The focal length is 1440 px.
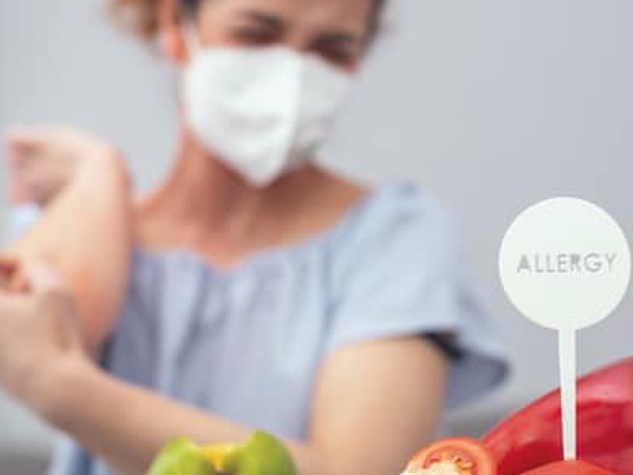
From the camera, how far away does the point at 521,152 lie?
4426mm

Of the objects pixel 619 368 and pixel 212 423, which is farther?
pixel 212 423

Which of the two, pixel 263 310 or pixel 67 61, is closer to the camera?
pixel 263 310

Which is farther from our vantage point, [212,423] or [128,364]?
[128,364]

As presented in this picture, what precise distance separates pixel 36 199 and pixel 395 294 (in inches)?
17.6

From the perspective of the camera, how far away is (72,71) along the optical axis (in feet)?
15.8

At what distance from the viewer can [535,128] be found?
4421 mm

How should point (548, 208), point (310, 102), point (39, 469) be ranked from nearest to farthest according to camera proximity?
point (548, 208) → point (310, 102) → point (39, 469)

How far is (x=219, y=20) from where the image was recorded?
65.5 inches

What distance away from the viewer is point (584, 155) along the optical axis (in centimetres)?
438

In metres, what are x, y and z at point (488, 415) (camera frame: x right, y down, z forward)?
(0.45, 0.47, 3.79)

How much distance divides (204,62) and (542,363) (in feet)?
9.51

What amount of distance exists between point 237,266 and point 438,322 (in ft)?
0.91

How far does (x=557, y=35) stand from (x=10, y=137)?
117 inches

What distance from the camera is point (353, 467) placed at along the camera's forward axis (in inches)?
56.1

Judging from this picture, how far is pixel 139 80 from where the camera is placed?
477cm

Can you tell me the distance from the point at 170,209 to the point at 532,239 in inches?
43.8

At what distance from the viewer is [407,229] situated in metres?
1.65

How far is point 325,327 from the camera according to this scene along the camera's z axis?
5.38 feet

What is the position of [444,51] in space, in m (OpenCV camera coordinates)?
(0.40, -0.58, 4.52)

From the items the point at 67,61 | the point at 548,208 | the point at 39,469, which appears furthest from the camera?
the point at 67,61

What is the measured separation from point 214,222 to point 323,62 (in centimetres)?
24

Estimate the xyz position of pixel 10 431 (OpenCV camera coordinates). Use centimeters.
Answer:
(-102, 65, 484)
